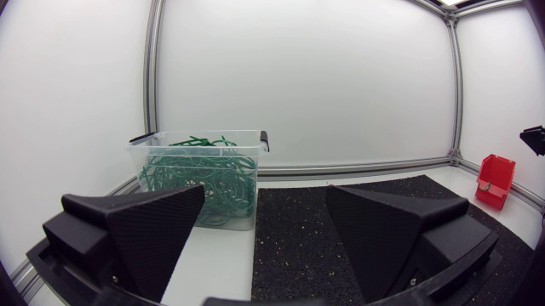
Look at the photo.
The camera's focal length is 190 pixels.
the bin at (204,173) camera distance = 31 cm
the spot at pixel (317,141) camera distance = 63 cm
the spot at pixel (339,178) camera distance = 61 cm
